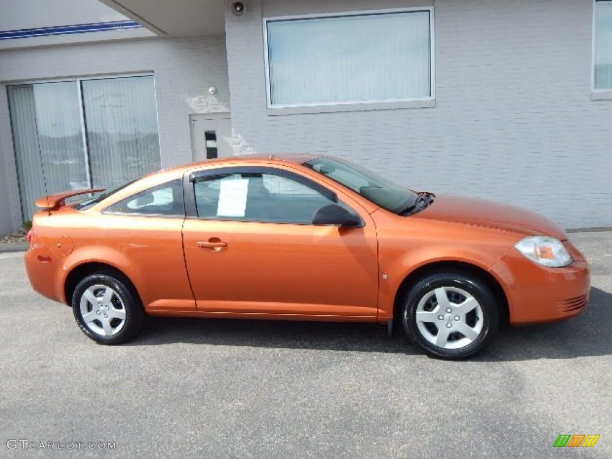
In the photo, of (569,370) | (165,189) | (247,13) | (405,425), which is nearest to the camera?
(405,425)

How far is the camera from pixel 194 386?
3.86 metres

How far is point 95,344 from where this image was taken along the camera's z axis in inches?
187

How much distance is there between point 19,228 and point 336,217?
30.7ft

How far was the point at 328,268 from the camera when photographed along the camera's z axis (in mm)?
4122

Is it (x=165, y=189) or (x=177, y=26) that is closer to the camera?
(x=165, y=189)

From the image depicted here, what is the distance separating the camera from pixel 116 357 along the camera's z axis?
443cm

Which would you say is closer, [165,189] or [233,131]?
[165,189]

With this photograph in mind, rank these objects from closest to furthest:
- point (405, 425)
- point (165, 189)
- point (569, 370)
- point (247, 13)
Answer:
point (405, 425) → point (569, 370) → point (165, 189) → point (247, 13)

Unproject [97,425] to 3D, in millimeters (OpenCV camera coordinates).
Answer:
(-1284, 1204, 3409)

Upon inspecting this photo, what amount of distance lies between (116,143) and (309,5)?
16.2ft

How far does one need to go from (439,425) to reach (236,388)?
1373 millimetres

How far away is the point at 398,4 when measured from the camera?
27.1 ft

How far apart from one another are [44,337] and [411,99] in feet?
19.9

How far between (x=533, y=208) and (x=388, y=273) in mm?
5327

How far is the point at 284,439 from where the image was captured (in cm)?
316

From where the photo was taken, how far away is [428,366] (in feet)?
13.1

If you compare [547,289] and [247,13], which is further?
[247,13]

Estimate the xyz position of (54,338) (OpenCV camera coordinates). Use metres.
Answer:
(-2.25, 0.98, 4.96)

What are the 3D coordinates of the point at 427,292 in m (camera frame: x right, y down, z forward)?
(0.88, 0.46, 4.00)

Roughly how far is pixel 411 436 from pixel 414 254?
1327mm

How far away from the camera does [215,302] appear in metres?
4.42

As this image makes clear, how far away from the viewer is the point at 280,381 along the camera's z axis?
386cm
